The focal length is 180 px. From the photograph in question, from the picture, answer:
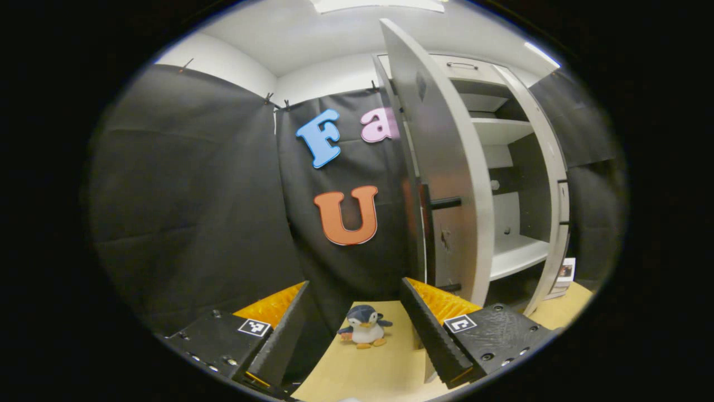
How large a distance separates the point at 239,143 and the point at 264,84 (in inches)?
40.63

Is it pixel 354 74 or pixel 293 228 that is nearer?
pixel 293 228

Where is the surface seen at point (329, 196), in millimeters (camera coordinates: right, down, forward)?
(-132, -36, 885)

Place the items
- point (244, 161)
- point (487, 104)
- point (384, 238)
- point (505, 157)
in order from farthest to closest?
1. point (384, 238)
2. point (244, 161)
3. point (505, 157)
4. point (487, 104)

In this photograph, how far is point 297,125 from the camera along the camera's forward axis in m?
0.891

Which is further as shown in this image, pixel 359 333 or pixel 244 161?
pixel 244 161

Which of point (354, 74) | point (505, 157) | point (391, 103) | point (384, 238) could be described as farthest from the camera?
point (354, 74)

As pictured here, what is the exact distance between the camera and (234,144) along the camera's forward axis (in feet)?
1.954

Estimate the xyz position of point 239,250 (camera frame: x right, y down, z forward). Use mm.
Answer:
(-464, 213, 576)

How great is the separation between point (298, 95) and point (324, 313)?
1763 mm

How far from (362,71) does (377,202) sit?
3.810 ft

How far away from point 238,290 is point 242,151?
671 millimetres

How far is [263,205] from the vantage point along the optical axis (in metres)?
0.731

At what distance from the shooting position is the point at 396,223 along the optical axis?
0.850 m

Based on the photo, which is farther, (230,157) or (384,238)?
(384,238)

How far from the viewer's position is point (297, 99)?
1.102m

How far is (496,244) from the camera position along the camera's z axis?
522 mm

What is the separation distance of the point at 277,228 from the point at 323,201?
0.907ft

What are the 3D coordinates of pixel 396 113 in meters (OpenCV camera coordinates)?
(0.089, -0.221, 0.334)

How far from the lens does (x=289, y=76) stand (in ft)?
3.760

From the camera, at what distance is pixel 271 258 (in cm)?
71.7

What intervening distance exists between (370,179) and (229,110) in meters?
0.782

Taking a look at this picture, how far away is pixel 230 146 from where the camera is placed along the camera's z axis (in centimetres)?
57.6
